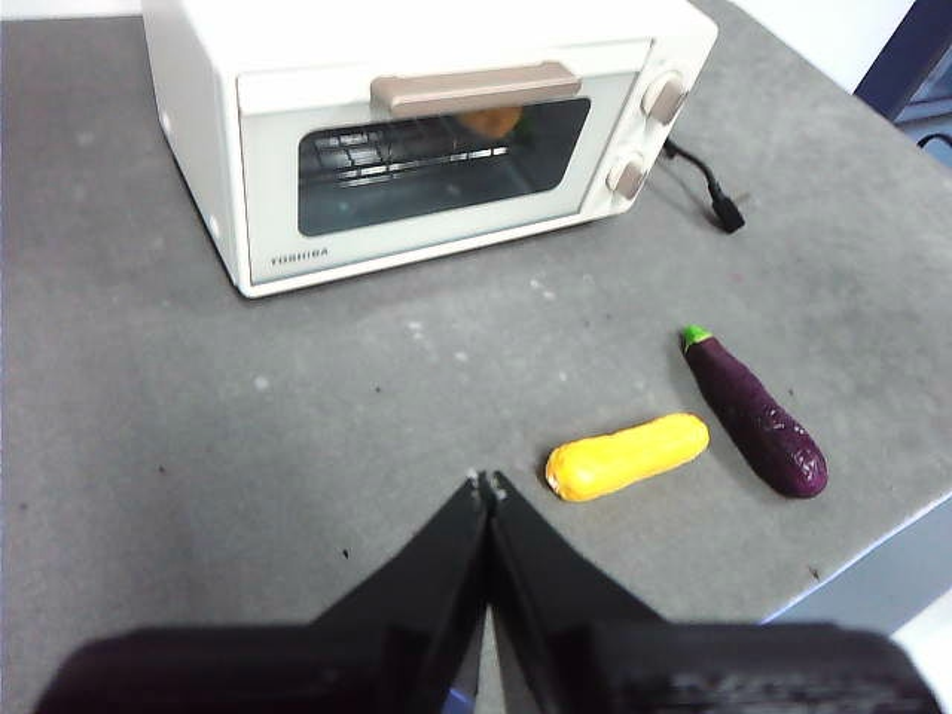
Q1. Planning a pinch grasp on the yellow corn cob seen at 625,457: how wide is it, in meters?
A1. about 0.036 m

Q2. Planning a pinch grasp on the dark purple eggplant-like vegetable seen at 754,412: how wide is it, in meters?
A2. about 0.043 m

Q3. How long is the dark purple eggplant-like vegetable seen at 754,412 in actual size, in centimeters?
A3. about 15.7 cm

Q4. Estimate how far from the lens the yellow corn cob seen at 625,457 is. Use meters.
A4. about 0.452 m

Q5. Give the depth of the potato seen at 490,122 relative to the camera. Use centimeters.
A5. about 46.8 cm

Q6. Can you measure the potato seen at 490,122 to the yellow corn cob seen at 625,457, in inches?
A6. about 9.7 in

